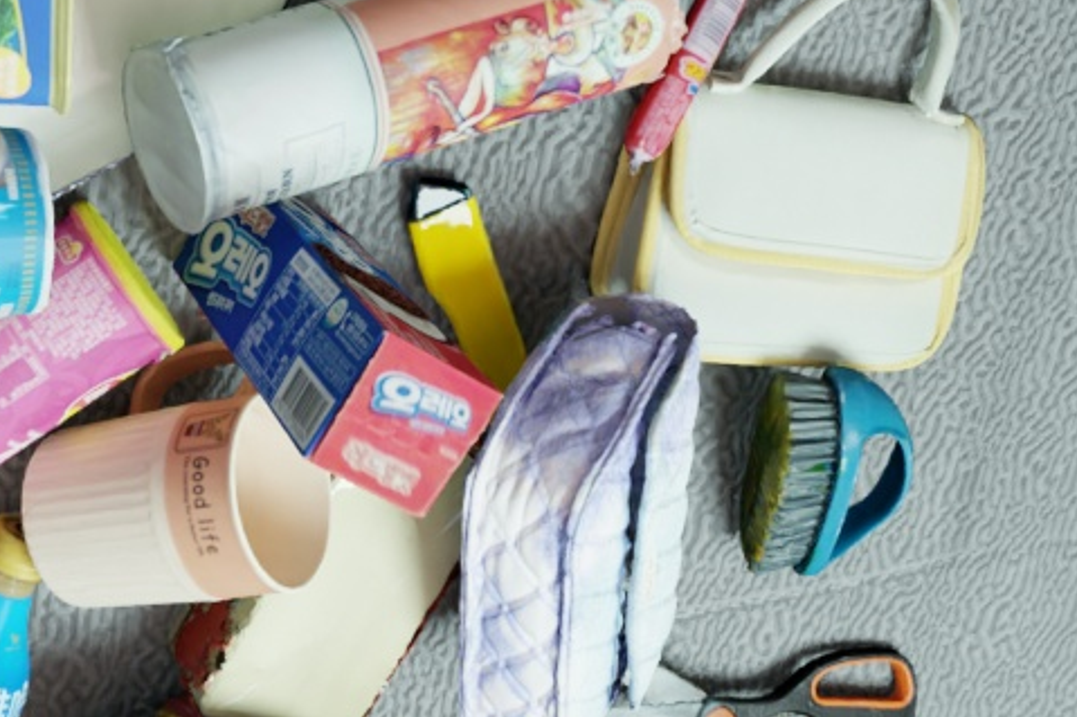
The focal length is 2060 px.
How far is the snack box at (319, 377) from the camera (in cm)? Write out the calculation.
Edge pixels: (212, 222), (452, 477)
Real size ~ 13.5 cm
Size in pixels = sqrt((452 - 212)**2 + (477 - 222)**2) = 350 px
Depth = focal length * real size / size in pixels = 2060 * 13.5 / 350 = 79.5 cm
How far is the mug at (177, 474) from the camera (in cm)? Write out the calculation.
Edge pixels: (21, 484), (334, 482)
Real size ~ 13.1 cm
Size in pixels = sqrt((334 - 21)**2 + (484 - 482)**2) = 313 px
Depth = focal length * real size / size in pixels = 2060 * 13.1 / 313 = 86.2 cm
